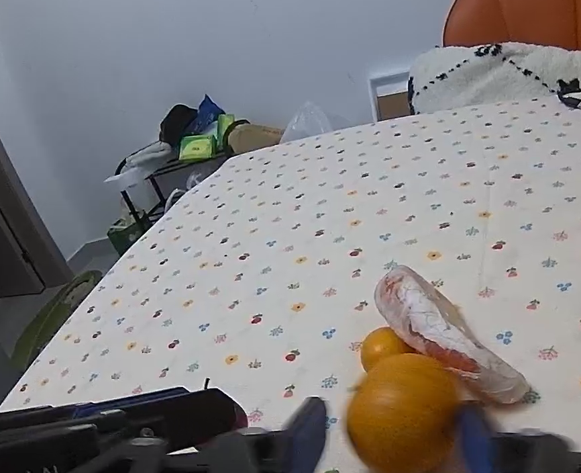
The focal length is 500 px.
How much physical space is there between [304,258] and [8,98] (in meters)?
2.701

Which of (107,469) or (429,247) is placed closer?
(107,469)

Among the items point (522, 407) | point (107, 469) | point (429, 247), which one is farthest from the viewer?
point (429, 247)

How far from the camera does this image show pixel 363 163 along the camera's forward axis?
43.1 cm

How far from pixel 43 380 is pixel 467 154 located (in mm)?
363

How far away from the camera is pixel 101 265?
2610 millimetres

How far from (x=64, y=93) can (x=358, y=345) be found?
245.3cm

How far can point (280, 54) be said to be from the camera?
1.783 metres

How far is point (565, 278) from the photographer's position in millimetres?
212

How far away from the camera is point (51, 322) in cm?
227.5

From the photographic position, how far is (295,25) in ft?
5.579

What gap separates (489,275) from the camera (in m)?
0.237

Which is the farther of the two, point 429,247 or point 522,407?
point 429,247

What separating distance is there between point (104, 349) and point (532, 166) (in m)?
0.323

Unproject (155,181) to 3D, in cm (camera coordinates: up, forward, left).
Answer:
(23.5, 203.8, 56.9)

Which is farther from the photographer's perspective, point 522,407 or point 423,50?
point 423,50

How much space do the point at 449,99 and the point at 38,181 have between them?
2445 mm

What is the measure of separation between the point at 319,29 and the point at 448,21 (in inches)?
35.76

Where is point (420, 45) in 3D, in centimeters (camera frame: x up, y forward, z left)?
(65.8, 157.9, -41.2)

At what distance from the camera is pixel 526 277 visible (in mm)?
224

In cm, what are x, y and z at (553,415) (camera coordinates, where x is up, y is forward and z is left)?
(-6.4, 15.4, -9.3)

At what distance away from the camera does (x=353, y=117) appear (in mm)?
1803

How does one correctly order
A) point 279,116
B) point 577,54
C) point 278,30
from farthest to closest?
point 279,116
point 278,30
point 577,54
